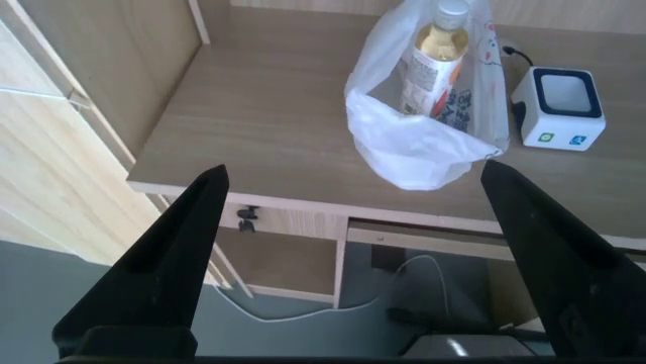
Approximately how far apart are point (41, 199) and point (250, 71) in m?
0.52

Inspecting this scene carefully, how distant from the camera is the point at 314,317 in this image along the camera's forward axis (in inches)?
41.25

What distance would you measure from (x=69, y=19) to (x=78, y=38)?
21mm

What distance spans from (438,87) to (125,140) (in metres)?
0.46

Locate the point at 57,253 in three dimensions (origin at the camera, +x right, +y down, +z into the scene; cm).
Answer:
(-92.9, 22.2, 118.2)

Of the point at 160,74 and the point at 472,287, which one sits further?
the point at 472,287

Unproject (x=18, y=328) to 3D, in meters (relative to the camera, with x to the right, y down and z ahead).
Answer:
(-0.933, 0.426, 1.044)

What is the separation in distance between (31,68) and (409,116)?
0.43 metres

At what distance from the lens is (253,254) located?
40.33 inches

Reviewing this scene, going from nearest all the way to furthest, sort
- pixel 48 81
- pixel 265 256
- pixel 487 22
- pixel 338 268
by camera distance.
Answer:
pixel 48 81
pixel 487 22
pixel 338 268
pixel 265 256

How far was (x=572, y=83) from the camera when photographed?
492 millimetres

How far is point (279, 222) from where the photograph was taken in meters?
0.55

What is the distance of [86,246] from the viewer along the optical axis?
0.93 meters

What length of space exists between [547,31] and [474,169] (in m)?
0.43

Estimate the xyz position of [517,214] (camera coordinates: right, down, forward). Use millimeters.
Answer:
(63, 8, 107)

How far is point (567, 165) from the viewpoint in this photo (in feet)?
1.60

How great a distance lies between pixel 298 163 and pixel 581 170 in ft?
1.35

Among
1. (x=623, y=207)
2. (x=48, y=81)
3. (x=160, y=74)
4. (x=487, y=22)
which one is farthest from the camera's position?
(x=160, y=74)

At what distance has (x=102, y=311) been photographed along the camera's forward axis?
2.85 inches

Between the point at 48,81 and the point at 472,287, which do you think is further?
the point at 472,287

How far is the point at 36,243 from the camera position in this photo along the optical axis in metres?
1.07

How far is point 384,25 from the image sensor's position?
0.46m

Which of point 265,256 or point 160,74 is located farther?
point 265,256
